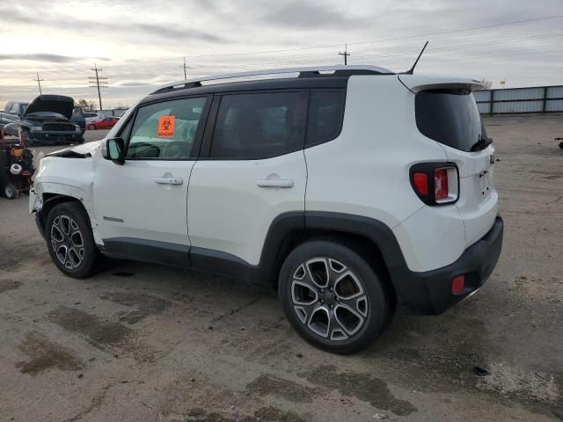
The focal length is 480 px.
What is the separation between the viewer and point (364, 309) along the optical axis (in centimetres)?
306

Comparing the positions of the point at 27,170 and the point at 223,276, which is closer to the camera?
the point at 223,276

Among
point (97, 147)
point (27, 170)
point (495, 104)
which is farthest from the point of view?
point (495, 104)

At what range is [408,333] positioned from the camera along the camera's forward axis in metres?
3.52

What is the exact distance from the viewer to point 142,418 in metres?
2.62

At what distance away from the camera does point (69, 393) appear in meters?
2.85

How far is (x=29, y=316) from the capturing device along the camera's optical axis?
393cm

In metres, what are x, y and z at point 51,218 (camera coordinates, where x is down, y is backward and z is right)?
(0.07, -4.79, -2.28)

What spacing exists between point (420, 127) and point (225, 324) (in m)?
2.05

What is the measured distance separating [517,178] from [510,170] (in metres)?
1.18

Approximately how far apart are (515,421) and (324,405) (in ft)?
3.25

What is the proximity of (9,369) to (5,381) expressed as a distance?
5.5 inches

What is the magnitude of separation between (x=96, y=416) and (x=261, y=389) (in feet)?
3.03

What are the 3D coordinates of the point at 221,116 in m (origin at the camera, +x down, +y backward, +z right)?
(-0.71, -3.63, -0.45)

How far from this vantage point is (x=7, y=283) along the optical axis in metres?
4.72

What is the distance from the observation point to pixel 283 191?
3191 millimetres

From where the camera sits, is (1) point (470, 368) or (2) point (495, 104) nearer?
(1) point (470, 368)

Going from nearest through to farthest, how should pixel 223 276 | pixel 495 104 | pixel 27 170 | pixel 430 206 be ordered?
pixel 430 206
pixel 223 276
pixel 27 170
pixel 495 104

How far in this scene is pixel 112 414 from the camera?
265 centimetres

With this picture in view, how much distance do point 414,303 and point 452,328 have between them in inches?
33.5

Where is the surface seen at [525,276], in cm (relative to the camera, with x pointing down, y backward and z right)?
(60, -443, 223)

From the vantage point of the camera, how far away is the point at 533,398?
269 centimetres

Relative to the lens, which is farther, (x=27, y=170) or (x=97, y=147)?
(x=27, y=170)
